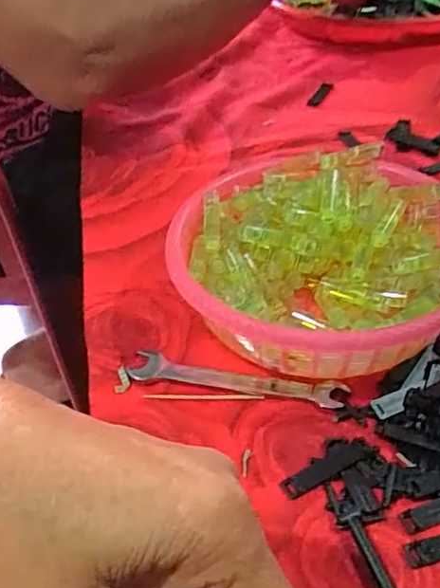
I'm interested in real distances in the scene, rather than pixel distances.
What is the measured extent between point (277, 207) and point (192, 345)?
0.097 meters

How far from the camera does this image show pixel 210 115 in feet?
1.871

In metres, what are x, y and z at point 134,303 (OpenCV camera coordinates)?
(-0.053, 0.006, 0.370)

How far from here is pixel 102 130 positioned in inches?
21.62

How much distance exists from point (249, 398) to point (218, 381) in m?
0.020

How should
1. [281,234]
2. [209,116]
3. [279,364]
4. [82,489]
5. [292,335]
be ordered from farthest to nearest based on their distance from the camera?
1. [209,116]
2. [281,234]
3. [279,364]
4. [292,335]
5. [82,489]

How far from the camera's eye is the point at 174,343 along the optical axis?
346 mm

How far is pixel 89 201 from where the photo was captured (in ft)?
1.497

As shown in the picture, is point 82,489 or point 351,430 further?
point 351,430

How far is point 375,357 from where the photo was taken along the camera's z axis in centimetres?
31.2

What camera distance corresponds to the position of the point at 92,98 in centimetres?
47.1

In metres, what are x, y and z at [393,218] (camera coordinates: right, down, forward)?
(0.102, -0.044, 0.373)

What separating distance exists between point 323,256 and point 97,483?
241 mm

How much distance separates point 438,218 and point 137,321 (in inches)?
7.35

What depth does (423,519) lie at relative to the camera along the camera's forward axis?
262 millimetres

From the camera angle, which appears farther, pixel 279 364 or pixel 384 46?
pixel 384 46

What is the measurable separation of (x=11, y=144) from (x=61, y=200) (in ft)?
0.246

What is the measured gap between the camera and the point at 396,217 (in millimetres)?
379

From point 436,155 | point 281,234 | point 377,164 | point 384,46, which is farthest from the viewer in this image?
point 384,46

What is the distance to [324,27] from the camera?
0.693m

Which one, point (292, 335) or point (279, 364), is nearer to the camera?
point (292, 335)

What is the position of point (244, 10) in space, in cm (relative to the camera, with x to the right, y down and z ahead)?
(1.9, -23.5, 53.8)

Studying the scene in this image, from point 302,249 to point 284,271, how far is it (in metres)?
0.016
